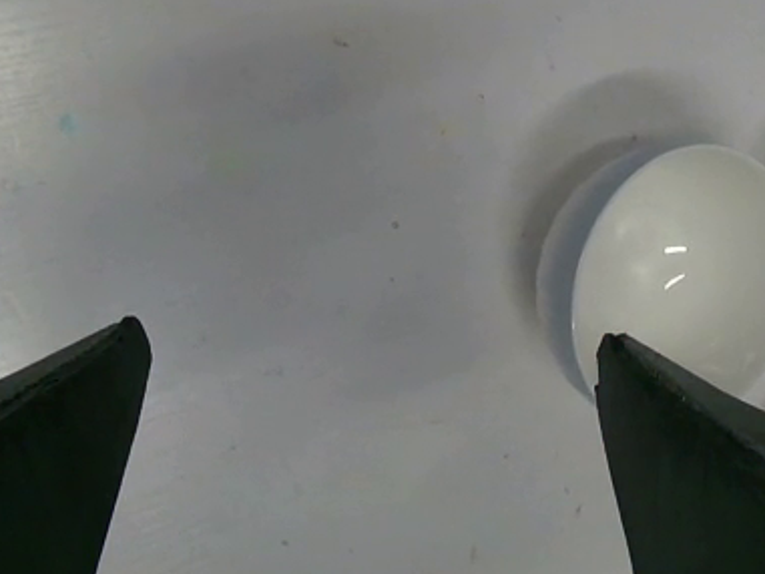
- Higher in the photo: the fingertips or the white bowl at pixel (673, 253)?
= the white bowl at pixel (673, 253)
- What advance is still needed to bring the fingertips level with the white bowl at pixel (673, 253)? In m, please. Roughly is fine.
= 0.15
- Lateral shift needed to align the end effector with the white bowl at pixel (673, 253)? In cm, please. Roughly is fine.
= right by 13
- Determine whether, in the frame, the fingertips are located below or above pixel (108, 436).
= above
